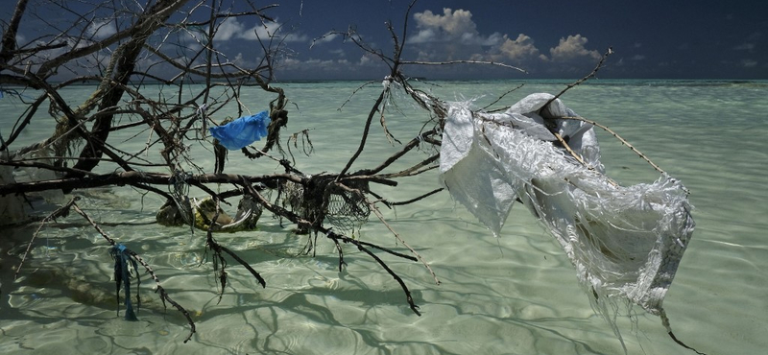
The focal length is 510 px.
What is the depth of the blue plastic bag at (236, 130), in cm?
237.1
